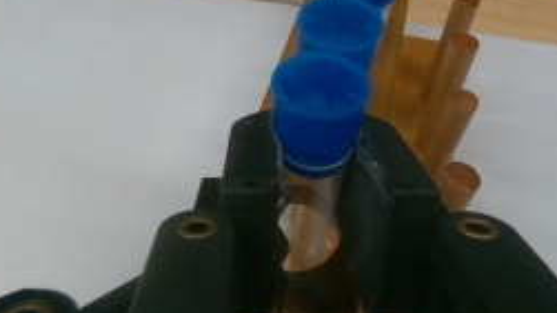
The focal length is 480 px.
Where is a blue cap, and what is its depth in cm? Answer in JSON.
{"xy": [318, 81], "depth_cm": 7.7}
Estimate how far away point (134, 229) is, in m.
0.21
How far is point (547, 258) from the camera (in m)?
0.19
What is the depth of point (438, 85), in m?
0.18
